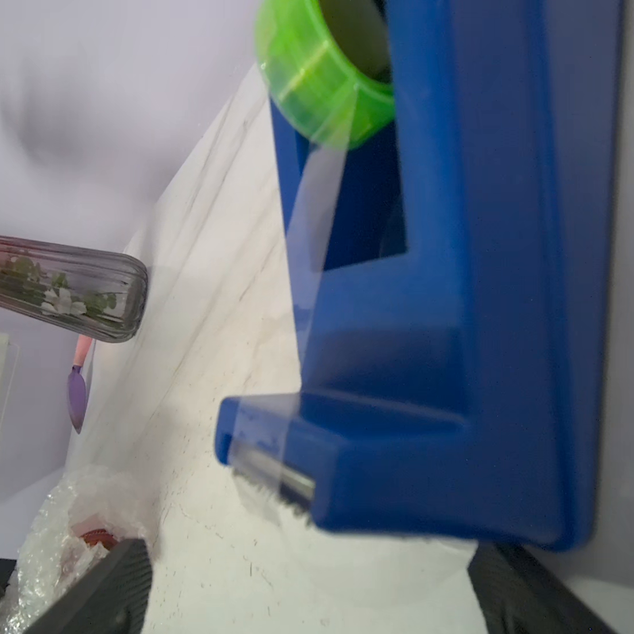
how to center the jaws on the green roll seen at (334, 102)? left or right, up or down, how much
Right 0.4 centimeters, up 9.3 centimeters
The gripper must shift which way to line up with the bubble wrap seen at (96, 499), left or right?
Left
